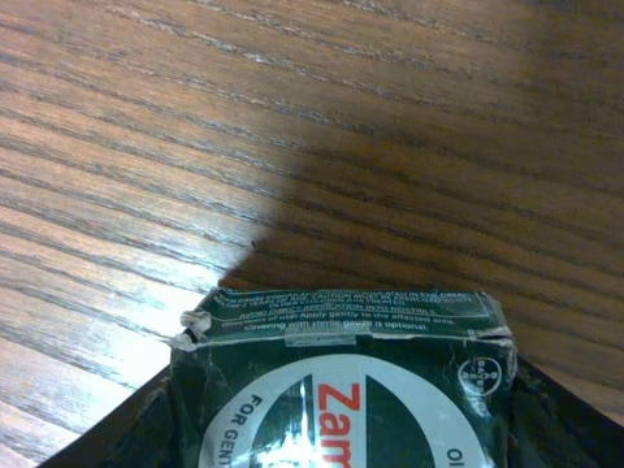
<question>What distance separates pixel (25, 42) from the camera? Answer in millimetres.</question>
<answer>96</answer>
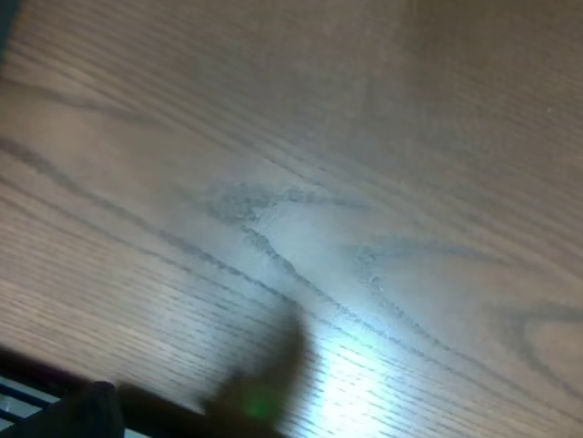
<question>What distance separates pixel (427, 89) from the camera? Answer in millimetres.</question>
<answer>307</answer>
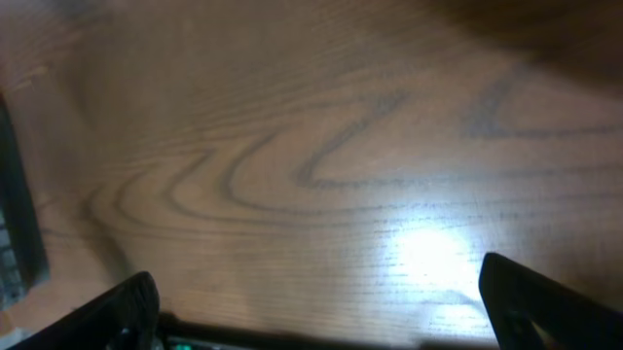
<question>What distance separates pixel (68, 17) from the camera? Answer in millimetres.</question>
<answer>404</answer>
